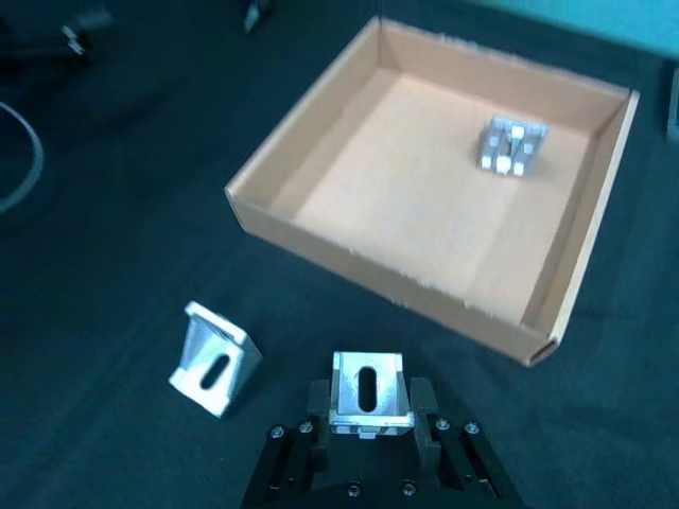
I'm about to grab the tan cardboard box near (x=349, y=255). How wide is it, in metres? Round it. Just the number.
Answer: 0.20
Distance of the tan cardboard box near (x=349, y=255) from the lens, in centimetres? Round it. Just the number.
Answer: 23
